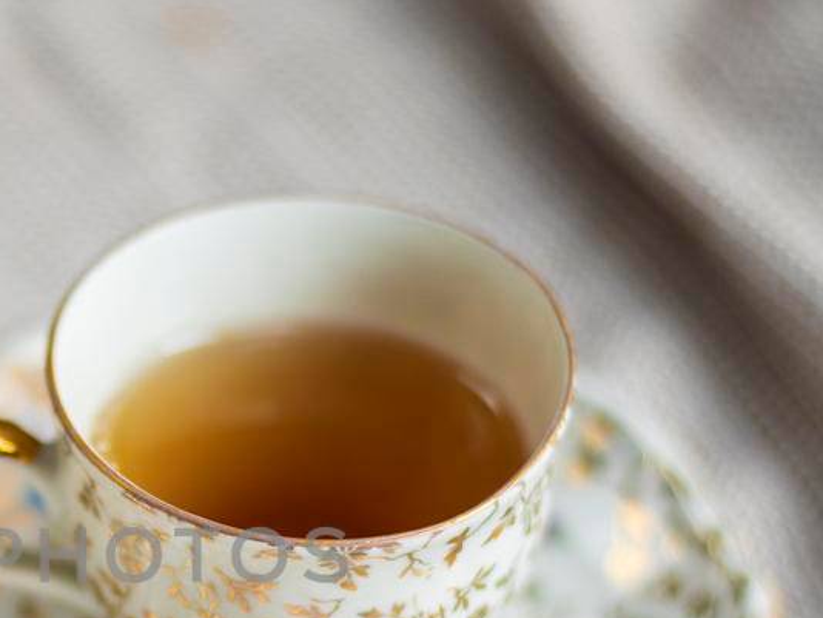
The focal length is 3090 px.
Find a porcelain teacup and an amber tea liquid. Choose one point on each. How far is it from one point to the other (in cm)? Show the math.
Porcelain teacup: at (267, 600), depth ≈ 41.6 cm
Amber tea liquid: at (316, 432), depth ≈ 46.0 cm
Gap across the image ≈ 2.7 cm
Depth gap = 46.0 - 41.6 = 4.4 cm
Total distance = √(gap across the image² + depth gap²) = √(2.7² + 4.4²) = 5.2 cm
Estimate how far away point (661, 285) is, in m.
0.53
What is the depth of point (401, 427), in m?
0.46
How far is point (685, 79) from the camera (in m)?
0.55
